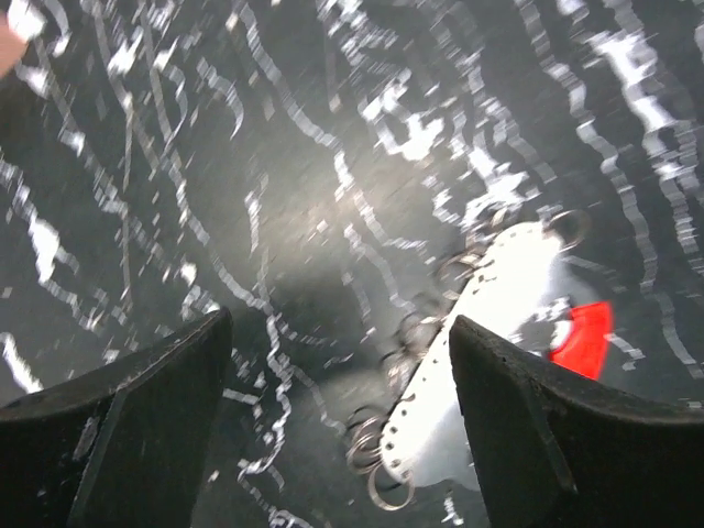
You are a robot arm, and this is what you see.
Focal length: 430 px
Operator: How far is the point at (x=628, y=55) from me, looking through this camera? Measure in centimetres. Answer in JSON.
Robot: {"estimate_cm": 23.7}
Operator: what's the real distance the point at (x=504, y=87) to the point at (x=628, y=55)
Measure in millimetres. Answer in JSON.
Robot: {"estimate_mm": 76}
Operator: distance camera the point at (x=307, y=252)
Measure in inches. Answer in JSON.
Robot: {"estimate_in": 8.6}
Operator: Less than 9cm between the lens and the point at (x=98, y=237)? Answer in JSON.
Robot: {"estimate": false}
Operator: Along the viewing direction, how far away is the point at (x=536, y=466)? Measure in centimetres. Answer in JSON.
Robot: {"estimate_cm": 8.1}
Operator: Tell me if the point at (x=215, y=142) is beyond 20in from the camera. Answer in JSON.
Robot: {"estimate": false}
